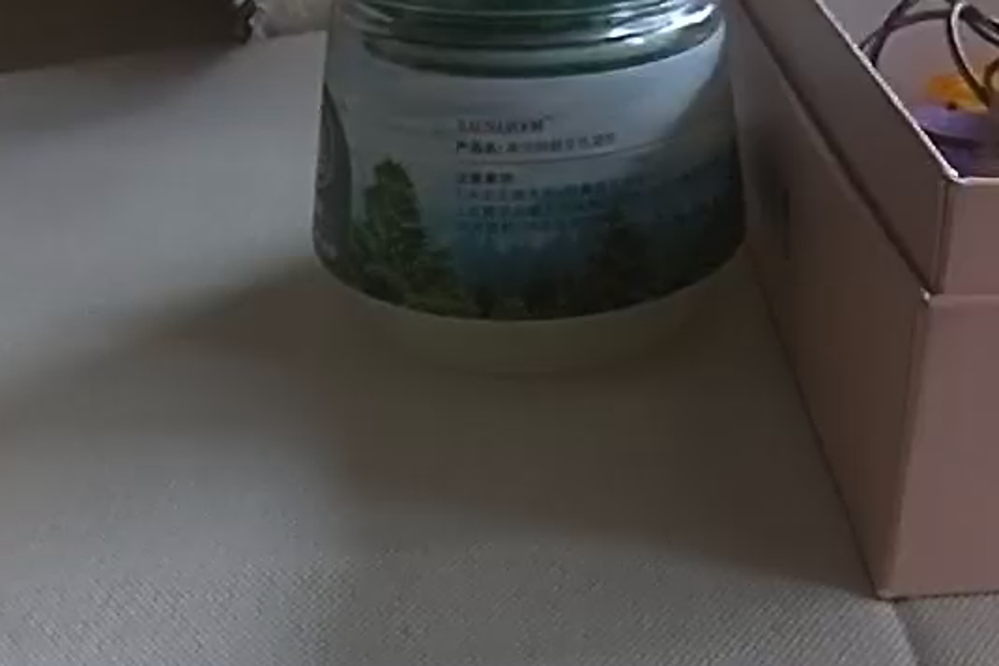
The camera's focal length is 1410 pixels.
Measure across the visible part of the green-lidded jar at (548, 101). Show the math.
Real span ≈ 7.4 cm
Edge pixels: (320, 101), (732, 101)
Apparent span = 732 - 320 = 412 px
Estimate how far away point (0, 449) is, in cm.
23.9
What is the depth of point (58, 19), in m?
0.67
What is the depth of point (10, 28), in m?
0.66
